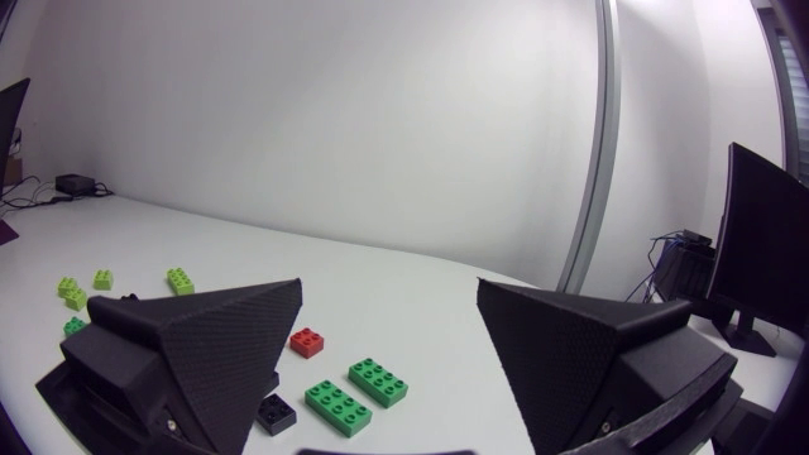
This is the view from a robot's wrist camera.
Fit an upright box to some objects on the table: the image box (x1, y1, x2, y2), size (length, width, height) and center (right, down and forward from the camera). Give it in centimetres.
1. green toy brick: [305, 380, 373, 437]; [6.3, 2.8, 2.3]; [-6.4, 18.0, 23.4] cm
2. green toy brick: [349, 358, 408, 408]; [6.3, 2.8, 2.3]; [-2.9, 17.4, 28.5] cm

